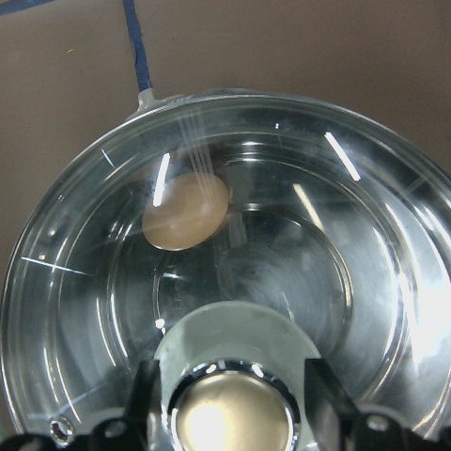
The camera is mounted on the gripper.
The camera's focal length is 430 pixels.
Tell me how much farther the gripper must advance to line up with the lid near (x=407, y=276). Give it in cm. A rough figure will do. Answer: Approx. 8 cm.
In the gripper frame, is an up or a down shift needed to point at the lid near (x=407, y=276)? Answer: Move the gripper up.
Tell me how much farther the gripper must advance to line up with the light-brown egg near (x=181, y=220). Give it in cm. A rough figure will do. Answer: Approx. 11 cm.
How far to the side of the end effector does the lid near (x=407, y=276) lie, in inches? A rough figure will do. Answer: Just about 4 in to the right.
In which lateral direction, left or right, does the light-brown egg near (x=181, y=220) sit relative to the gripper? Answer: That's left.
